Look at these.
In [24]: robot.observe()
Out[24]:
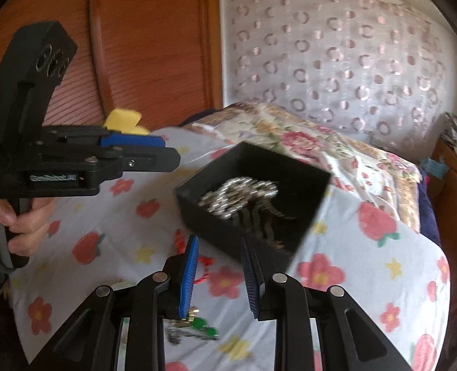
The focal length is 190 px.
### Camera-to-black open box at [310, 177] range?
21.4 centimetres

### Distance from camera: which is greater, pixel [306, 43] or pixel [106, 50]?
pixel [306, 43]

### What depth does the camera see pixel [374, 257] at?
16.9 centimetres

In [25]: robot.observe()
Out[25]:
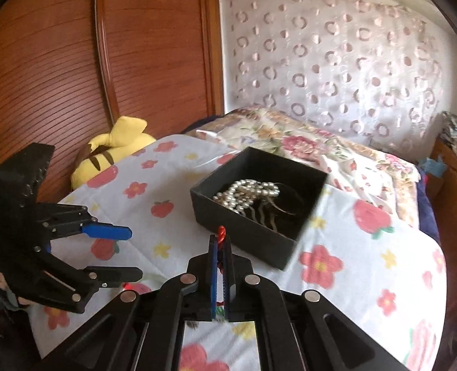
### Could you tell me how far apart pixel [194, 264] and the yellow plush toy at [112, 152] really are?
68.0 centimetres

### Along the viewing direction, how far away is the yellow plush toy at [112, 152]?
60.8 centimetres

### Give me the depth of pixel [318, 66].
141.7 centimetres

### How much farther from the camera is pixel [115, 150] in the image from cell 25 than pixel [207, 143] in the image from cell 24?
24.7 centimetres

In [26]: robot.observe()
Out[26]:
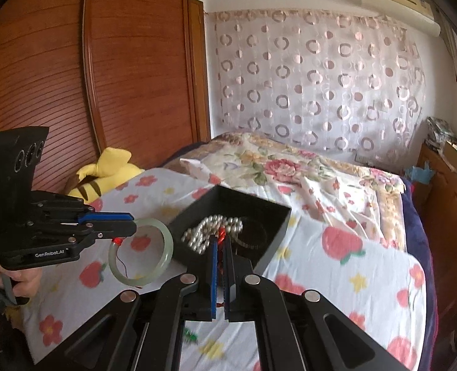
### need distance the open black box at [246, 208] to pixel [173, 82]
106.5 centimetres

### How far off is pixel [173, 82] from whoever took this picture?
103.1 centimetres

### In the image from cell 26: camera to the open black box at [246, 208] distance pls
28.8 centimetres

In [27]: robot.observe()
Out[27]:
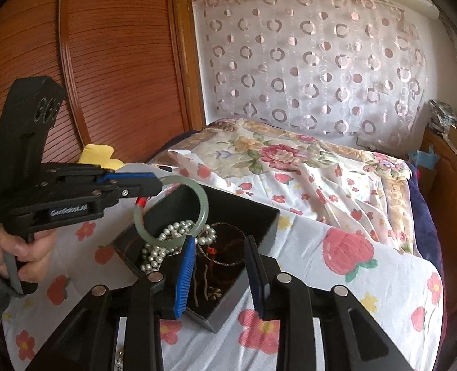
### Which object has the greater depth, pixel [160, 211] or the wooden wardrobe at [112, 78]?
the wooden wardrobe at [112, 78]

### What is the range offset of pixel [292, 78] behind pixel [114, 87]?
82.9 centimetres

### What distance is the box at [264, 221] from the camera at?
19.3 centimetres

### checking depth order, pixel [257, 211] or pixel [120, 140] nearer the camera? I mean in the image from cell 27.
pixel [257, 211]

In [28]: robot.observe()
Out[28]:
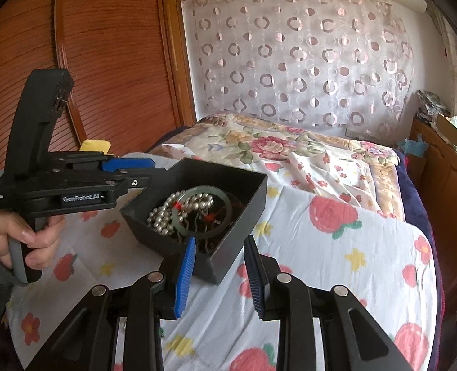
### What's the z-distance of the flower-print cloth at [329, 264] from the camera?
17.9 centimetres

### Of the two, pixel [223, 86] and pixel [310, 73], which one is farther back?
pixel [223, 86]

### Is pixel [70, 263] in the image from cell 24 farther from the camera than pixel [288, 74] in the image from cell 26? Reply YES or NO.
NO

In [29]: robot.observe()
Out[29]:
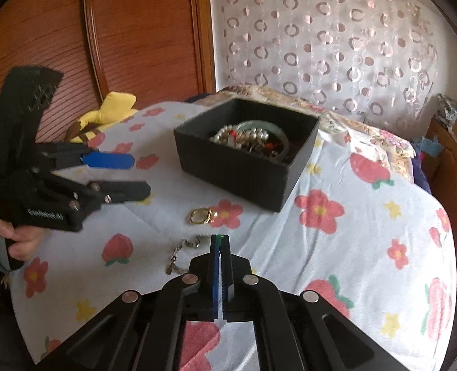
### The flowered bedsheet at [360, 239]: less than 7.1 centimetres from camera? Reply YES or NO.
NO

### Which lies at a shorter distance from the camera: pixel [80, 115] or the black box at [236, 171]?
the black box at [236, 171]

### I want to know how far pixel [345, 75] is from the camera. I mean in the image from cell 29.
133.1 centimetres

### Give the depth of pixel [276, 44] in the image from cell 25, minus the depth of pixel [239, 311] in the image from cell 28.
135.2 centimetres

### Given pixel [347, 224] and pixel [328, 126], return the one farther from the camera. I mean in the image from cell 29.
pixel [328, 126]

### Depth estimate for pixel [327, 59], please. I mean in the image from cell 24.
130.8 centimetres

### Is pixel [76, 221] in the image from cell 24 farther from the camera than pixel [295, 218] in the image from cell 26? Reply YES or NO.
NO

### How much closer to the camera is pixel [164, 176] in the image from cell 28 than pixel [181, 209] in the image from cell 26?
17.3 centimetres

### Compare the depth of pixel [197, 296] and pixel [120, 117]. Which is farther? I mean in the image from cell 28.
pixel [120, 117]

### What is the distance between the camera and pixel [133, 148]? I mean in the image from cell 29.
27.8 centimetres

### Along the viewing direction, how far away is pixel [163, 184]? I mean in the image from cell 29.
21.3 centimetres

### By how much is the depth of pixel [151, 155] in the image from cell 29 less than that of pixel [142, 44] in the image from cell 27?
48.9 centimetres

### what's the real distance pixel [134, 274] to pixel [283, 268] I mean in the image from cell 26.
20.5 centimetres

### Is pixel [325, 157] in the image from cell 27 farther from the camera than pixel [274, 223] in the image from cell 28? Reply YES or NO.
YES

